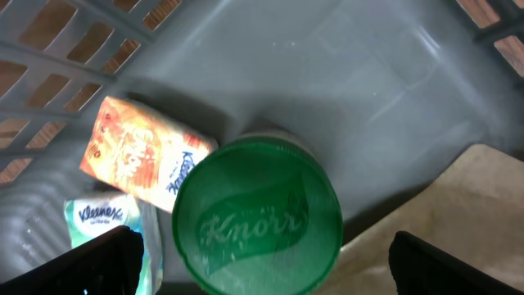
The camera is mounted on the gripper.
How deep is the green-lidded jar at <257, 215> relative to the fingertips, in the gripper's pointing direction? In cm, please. 0.7 cm
